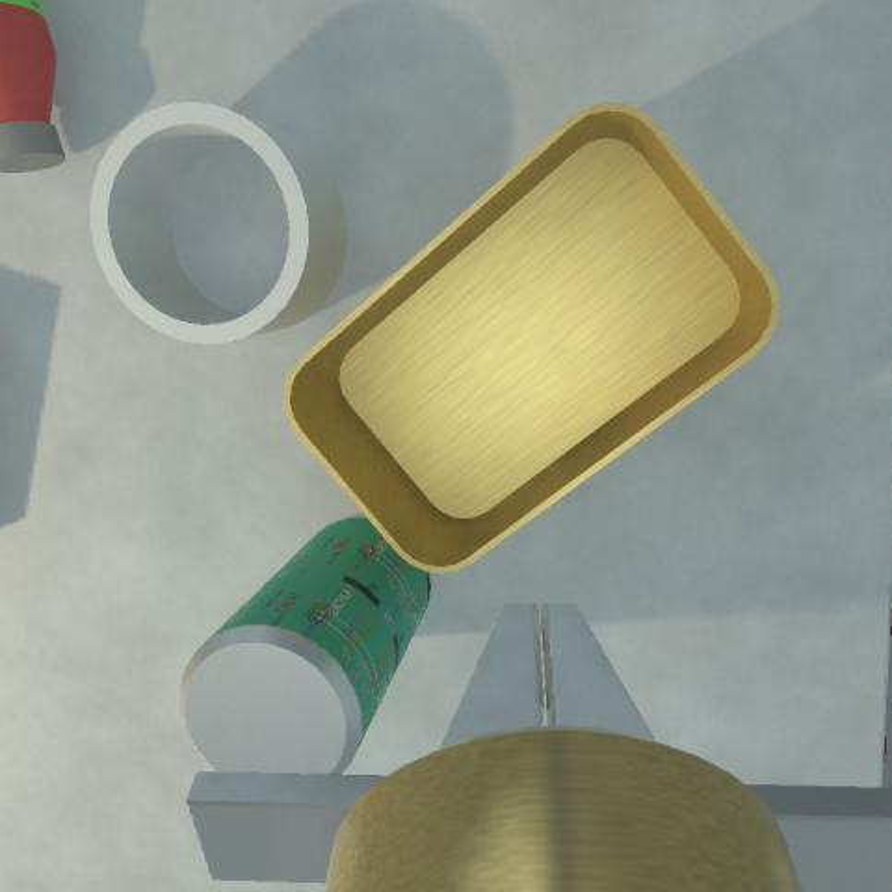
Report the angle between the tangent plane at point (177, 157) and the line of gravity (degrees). 0
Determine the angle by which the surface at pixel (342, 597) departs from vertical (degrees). 0
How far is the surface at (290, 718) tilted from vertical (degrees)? 90
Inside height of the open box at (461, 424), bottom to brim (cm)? 5.9
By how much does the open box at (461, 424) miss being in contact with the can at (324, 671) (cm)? 1.7
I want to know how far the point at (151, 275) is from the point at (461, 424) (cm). 14.8
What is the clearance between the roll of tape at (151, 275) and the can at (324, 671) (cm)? 9.3
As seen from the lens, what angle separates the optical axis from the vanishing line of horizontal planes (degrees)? 73
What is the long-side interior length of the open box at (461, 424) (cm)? 16.6
